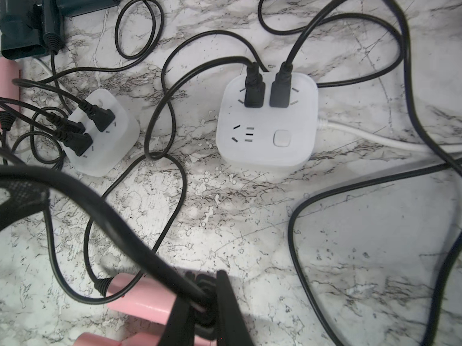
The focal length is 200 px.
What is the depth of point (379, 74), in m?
0.211
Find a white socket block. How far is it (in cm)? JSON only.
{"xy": [115, 141], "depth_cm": 26.1}
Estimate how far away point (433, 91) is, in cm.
20.0
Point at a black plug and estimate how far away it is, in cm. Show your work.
Location: (281, 84)
Endpoints: (279, 107), (283, 62)
Span in pixels = sqrt((283 - 279)^2 + (107 - 62)^2) = 45 px
Physical span ≈ 3.9 cm
Depth = focal length * physical span / span in pixels = 200 * 3.9 / 45 = 17.3 cm
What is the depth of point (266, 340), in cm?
18.6
